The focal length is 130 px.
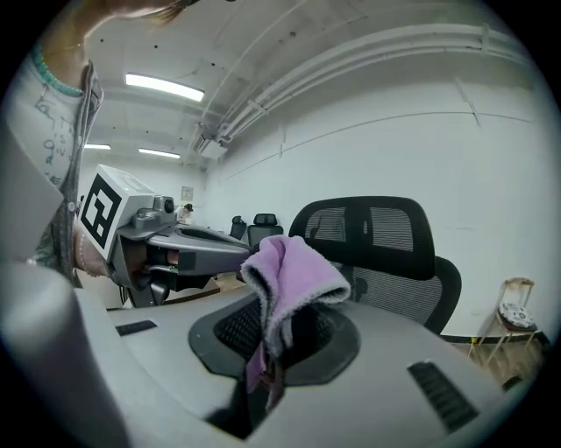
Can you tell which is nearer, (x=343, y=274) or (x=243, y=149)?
(x=343, y=274)

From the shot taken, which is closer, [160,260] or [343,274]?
[160,260]

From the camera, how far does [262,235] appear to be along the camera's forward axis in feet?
6.21

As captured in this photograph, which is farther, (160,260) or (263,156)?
(263,156)

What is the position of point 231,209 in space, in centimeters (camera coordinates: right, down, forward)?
(-116.5, -29.2, 299.3)

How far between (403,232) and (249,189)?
100.45 inches

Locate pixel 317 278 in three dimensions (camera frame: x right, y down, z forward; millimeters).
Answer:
(22, 35, 76)

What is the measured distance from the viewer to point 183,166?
4.17 meters

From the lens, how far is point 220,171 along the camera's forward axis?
3681 millimetres

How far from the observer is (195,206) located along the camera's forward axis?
4.65 meters

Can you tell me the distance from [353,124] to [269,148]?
1.43m

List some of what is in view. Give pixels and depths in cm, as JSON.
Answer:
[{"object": "purple cloth", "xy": [294, 277], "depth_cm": 8.4}]

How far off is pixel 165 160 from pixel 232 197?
11.419 feet

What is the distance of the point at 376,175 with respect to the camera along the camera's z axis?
1.07 meters

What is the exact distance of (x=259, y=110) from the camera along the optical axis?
167.1 cm

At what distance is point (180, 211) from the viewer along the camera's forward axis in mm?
2927

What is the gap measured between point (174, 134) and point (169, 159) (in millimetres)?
1328

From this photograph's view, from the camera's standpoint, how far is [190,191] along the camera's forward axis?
4492 millimetres
